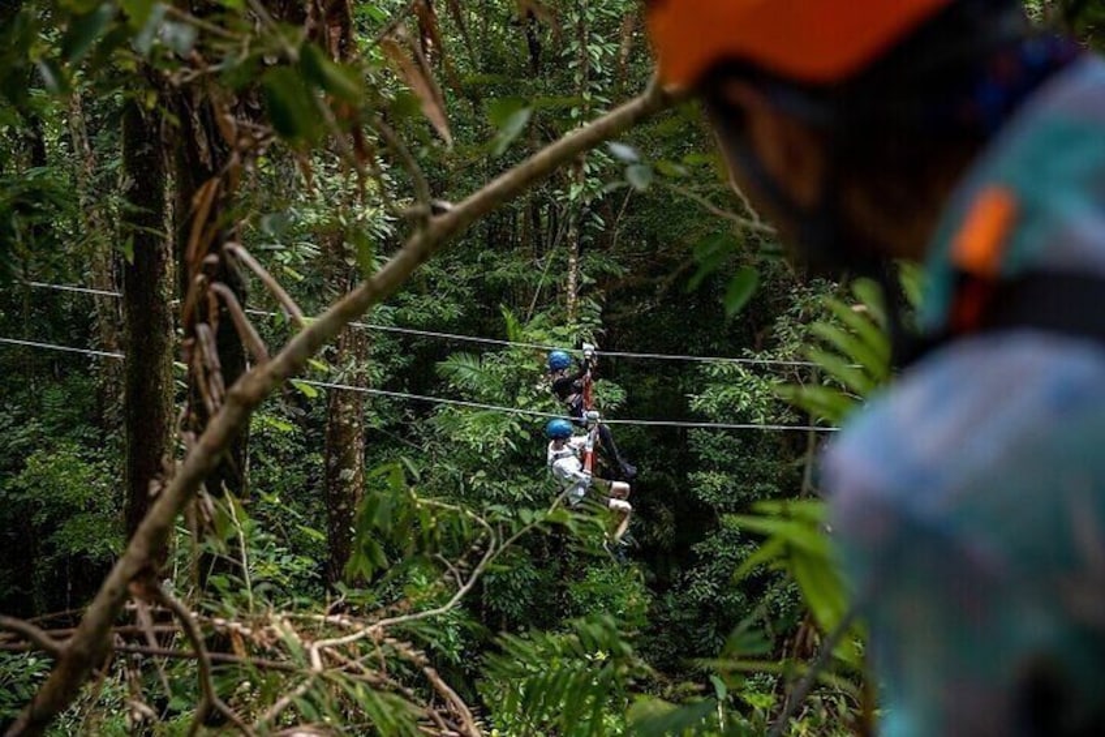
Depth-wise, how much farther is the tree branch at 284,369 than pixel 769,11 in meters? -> 0.86 metres.
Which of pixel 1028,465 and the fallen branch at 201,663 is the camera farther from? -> The fallen branch at 201,663.
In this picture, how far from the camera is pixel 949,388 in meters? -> 2.99 metres.
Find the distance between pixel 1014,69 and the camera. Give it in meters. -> 3.08 metres.
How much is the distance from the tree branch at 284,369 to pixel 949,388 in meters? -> 1.70 metres.
